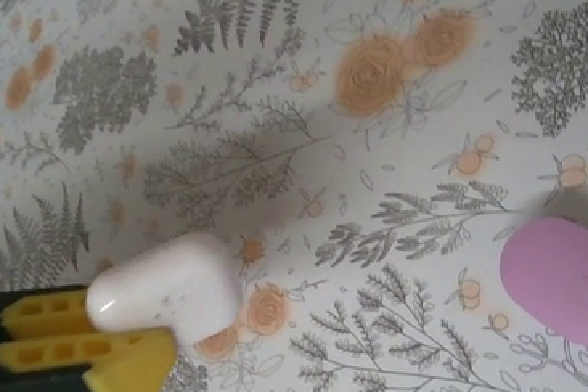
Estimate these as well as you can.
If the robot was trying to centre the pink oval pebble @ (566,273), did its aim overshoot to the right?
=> No
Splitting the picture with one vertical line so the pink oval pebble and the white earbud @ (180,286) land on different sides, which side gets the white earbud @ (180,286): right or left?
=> Left
